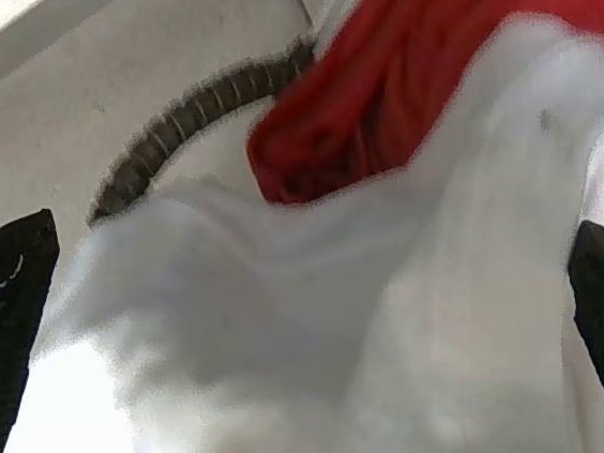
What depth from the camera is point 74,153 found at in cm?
64.9

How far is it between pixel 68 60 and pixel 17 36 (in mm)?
50

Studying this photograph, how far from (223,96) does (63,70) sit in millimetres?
467

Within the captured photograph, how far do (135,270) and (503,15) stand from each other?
0.115 metres

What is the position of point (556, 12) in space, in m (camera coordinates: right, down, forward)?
(0.061, -0.052, 0.179)

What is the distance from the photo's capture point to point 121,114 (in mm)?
630

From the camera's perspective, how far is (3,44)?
590 millimetres

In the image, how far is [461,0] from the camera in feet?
0.659

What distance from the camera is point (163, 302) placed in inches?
6.96

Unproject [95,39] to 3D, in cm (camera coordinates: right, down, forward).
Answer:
(-18.4, -16.4, 61.5)

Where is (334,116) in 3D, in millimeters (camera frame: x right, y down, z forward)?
(9, -35, 229)

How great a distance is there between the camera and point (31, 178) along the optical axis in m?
0.663

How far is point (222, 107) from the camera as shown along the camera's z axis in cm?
21.7

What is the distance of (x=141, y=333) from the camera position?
0.577 ft

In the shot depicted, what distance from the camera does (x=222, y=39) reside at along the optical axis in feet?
1.935
